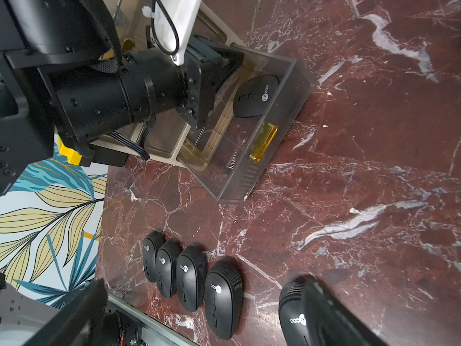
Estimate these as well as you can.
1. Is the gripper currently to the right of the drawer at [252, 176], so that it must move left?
No.
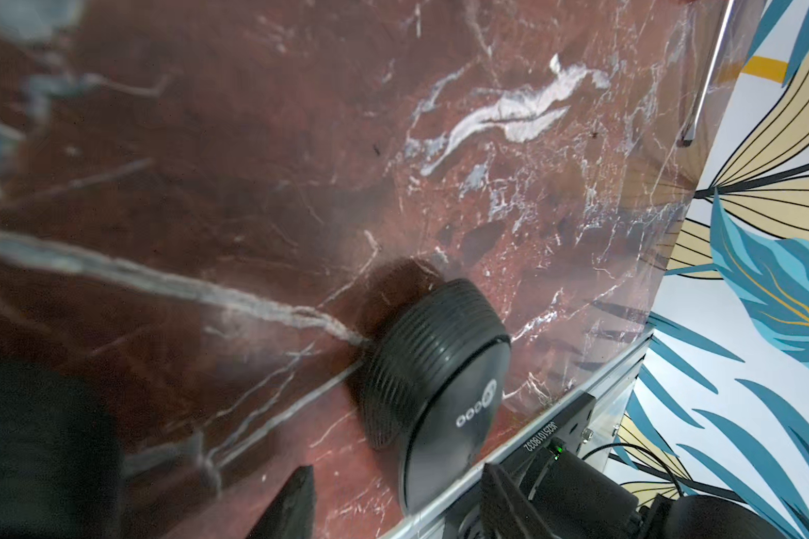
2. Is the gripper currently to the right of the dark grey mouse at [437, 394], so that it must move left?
No.
